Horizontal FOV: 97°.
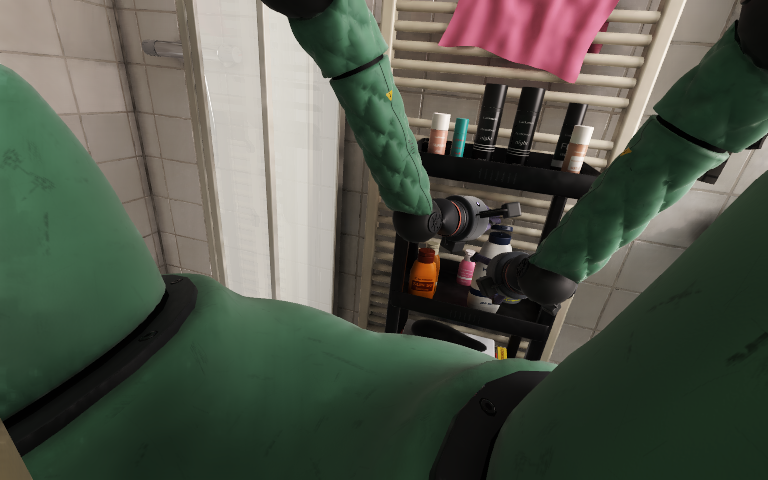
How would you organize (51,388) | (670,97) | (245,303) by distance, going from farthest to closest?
(670,97) > (245,303) > (51,388)

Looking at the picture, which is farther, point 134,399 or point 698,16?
point 698,16

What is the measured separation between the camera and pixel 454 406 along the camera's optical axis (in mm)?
105

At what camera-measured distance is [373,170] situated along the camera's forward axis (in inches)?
18.09

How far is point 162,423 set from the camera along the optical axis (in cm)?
9.8

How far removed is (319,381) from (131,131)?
4.544 feet

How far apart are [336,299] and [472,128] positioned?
73.1cm

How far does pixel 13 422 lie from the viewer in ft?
0.292

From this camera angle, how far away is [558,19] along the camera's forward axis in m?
0.678

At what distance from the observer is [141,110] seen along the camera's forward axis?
3.770 feet

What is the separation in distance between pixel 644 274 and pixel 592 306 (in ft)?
0.511

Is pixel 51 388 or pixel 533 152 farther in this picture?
pixel 533 152

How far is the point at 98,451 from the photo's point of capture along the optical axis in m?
0.084

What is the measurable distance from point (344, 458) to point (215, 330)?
6.7cm

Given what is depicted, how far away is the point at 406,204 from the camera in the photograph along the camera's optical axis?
1.571 ft

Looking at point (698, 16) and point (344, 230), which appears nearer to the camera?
point (698, 16)

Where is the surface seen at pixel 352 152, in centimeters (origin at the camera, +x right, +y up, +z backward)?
(-9.3, 25.9, -100.4)

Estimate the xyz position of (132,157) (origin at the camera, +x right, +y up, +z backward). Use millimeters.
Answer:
(-875, 287, -1180)

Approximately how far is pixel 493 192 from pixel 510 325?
38.8cm

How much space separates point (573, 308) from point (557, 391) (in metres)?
1.073

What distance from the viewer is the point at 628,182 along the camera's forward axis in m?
0.351

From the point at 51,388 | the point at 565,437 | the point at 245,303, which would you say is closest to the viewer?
the point at 565,437

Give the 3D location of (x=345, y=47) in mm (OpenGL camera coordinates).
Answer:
(-40, 198, -349)
